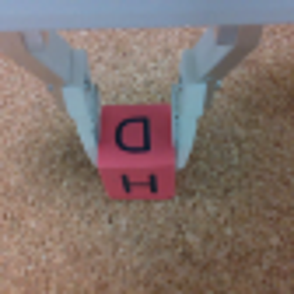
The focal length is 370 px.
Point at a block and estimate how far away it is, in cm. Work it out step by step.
Location: (138, 155)
Edges: (99, 152), (173, 152)
Apparent size = 173 - 99 = 74 px
Actual size ≈ 3.3 cm
Distance = focal length * actual size / apparent size = 370 * 3.3 / 74 = 16.5 cm
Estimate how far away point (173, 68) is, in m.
0.24
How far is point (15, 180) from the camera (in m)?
0.20
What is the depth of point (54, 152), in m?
0.21
